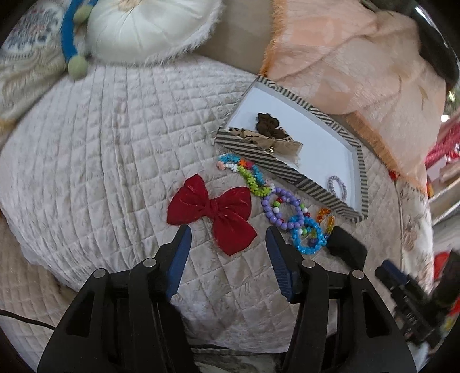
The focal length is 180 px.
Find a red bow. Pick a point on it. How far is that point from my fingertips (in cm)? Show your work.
Where the fingertips would meet: at (227, 234), depth: about 13.1 cm
Red bow: at (229, 210), depth: about 21.1 cm
Forward = object depth - fingertip depth = 21.1 - 13.1 = 8.0 cm
Right of the fingertips: about 0.2 cm
Down from the fingertips: about -0.8 cm
Total distance = sqrt(forward^2 + right^2 + down^2) = sqrt(8.0^2 + 0.2^2 + (-0.8)^2) = 8.0 cm
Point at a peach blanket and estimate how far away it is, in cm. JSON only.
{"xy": [353, 61], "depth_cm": 29.1}
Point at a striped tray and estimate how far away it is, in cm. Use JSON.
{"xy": [251, 152], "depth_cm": 26.0}
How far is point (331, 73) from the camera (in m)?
0.34
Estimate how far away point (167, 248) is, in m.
0.09
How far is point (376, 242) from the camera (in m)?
0.30
